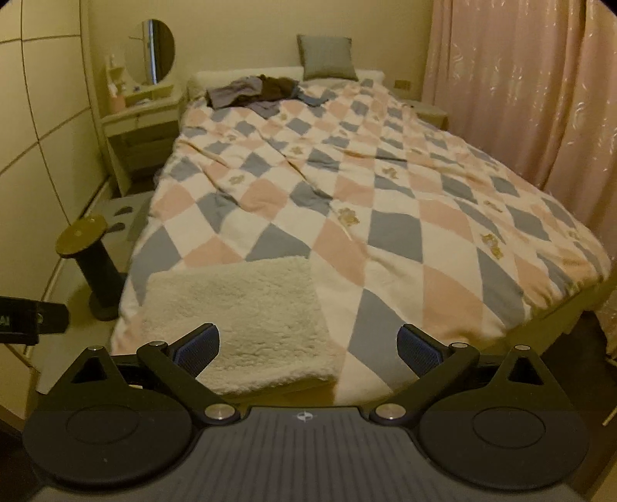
far object the spot at x=222, y=94 vs the spot at x=499, y=332 = spot at x=222, y=94
extra depth of the spot at x=91, y=270 over the spot at x=317, y=208 (centimeters) = 21
the spot at x=132, y=91 distance to camera (centimeters) = 158
farther of the spot at x=189, y=168 and the spot at x=403, y=104 = spot at x=403, y=104
est. distance the spot at x=317, y=208 to the spot at x=132, y=91 (centimeters) = 195
